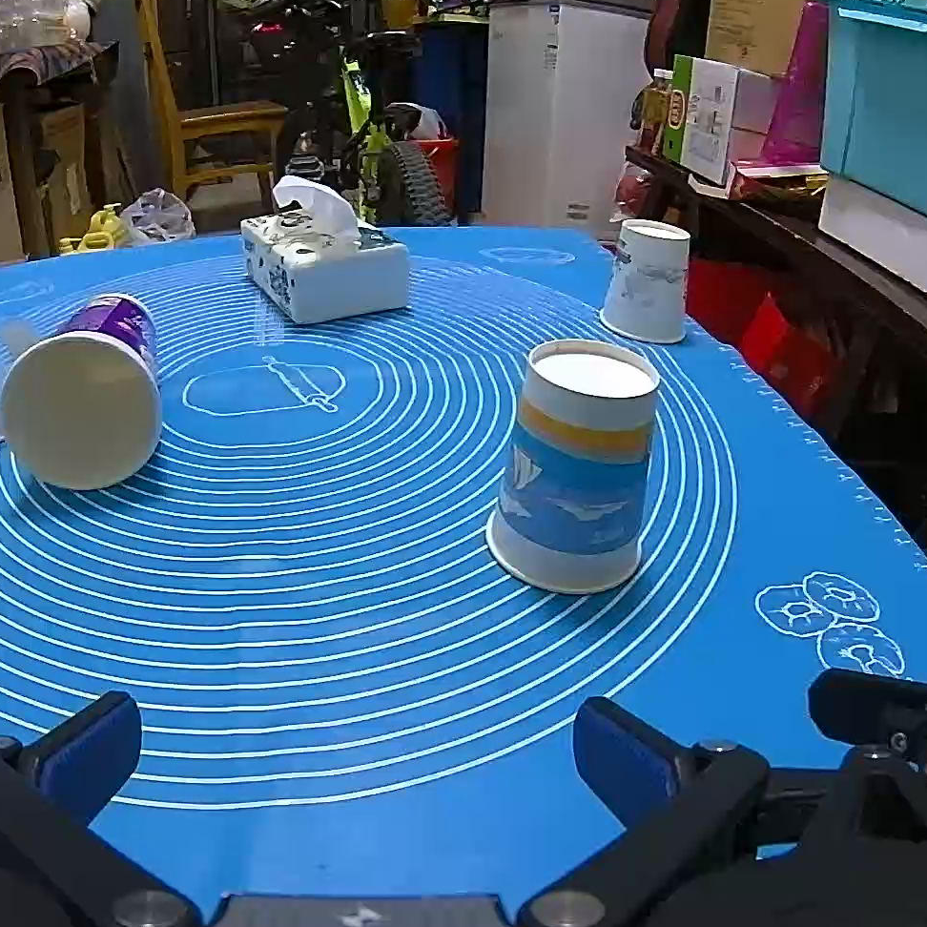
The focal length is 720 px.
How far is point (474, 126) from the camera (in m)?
1.960
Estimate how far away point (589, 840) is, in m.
0.196
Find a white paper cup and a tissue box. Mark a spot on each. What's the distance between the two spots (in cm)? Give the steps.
White paper cup: at (564, 526), depth ≈ 26.4 cm
Tissue box: at (320, 277), depth ≈ 46.2 cm
Difference in the image plane ≈ 20.1 cm
Depth difference = 46.2 - 26.4 = 19.8 cm
Total distance = √(difference in the image plane² + depth difference²) = √(20.1² + 19.8²) = 28.2 cm
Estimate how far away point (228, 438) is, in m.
0.371
